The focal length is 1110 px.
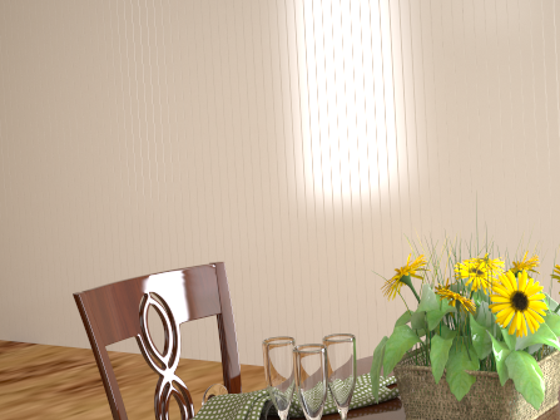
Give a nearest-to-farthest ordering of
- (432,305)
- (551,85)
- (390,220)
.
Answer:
(432,305), (551,85), (390,220)

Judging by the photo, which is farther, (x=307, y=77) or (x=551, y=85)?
(x=307, y=77)

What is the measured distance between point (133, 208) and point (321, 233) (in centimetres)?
119

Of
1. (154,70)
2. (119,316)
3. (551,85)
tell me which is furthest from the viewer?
(154,70)

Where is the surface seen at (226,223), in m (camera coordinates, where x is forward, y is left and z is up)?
(5.44, 0.26, -0.07)

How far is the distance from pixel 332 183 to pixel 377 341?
0.74 metres

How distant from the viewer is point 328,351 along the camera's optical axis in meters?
1.42

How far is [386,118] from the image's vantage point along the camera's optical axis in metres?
4.82

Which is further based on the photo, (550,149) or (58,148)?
(58,148)

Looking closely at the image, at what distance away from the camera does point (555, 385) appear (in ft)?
5.12

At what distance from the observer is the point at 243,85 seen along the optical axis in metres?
5.28

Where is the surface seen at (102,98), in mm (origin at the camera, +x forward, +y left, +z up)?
(5864, 922, 584)

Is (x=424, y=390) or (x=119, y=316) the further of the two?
(x=119, y=316)

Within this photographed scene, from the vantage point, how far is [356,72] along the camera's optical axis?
489cm

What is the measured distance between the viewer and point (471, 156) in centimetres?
458

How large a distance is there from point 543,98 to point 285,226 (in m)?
1.44

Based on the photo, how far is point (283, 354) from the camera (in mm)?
1419

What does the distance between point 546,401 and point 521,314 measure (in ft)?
0.82

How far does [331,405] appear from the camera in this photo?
161 centimetres

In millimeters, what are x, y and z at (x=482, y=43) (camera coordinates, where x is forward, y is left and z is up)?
(4496, -836, 688)

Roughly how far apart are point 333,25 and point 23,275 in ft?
8.22

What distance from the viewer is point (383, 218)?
4.88 meters

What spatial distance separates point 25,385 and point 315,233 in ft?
5.06
